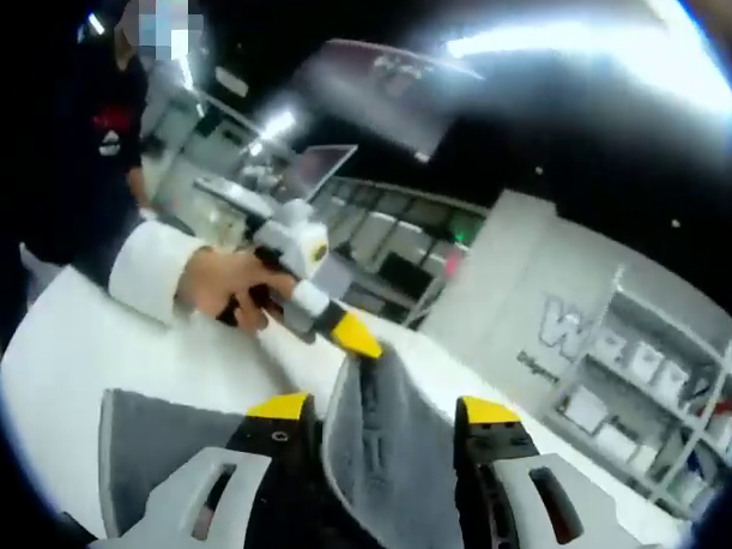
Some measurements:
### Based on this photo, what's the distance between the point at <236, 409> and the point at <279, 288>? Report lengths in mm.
119 mm

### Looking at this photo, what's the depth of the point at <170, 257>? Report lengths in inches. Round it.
7 in

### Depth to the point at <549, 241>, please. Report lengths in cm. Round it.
227 cm

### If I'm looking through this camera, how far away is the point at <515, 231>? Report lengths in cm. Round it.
242 cm

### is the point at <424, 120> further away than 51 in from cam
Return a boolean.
false

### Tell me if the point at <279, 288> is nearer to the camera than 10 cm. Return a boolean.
false

